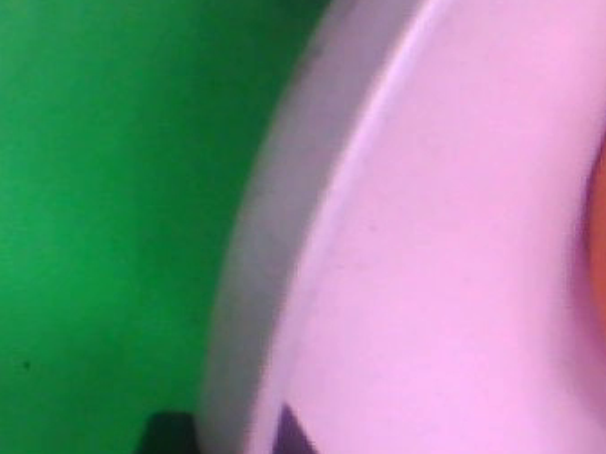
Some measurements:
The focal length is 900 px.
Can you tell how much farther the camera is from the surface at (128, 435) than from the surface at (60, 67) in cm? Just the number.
3
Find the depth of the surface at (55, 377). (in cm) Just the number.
22
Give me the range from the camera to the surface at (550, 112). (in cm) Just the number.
12
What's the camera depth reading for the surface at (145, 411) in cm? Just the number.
23
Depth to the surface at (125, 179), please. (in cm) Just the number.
21
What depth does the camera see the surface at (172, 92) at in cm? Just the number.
22
